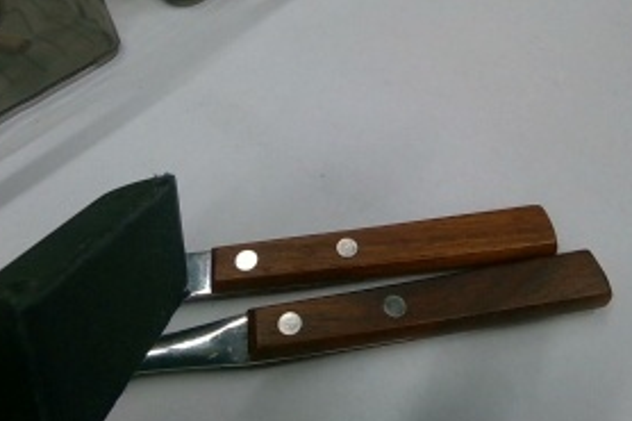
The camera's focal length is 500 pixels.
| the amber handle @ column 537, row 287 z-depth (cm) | 13.3 |
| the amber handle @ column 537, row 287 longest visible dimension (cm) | 9.6 |
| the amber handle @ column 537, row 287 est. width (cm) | 1.4 |
